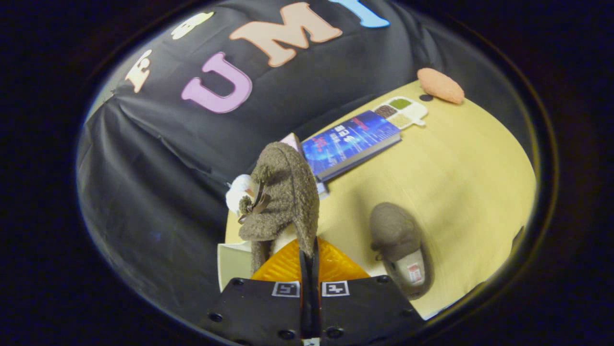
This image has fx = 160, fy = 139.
<question>I want to know how far the orange storage box at 331,267 is from the camera. I need it in mm. Number only.</question>
<answer>86</answer>
<question>What distance is there between the small divided tray at 403,111 and the blue book at 352,139? I need it in mm. Number only.</question>
<answer>233</answer>
<question>whats closer to the camera the blue book at 352,139 or pixel 270,270</question>
<answer>pixel 270,270</answer>
